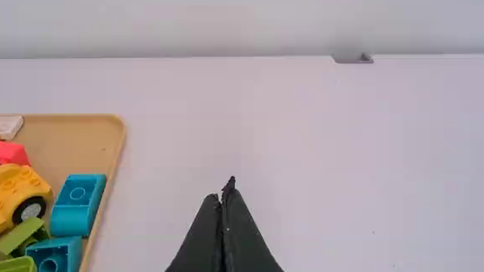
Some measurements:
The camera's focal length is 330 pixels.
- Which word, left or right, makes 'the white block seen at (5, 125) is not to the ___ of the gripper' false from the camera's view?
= left
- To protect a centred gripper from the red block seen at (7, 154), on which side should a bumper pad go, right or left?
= left
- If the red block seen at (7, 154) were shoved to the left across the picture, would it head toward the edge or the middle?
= the edge
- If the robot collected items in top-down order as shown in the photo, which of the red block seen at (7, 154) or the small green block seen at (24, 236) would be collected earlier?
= the red block
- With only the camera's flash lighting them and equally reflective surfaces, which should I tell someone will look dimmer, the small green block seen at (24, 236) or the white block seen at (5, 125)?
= the white block
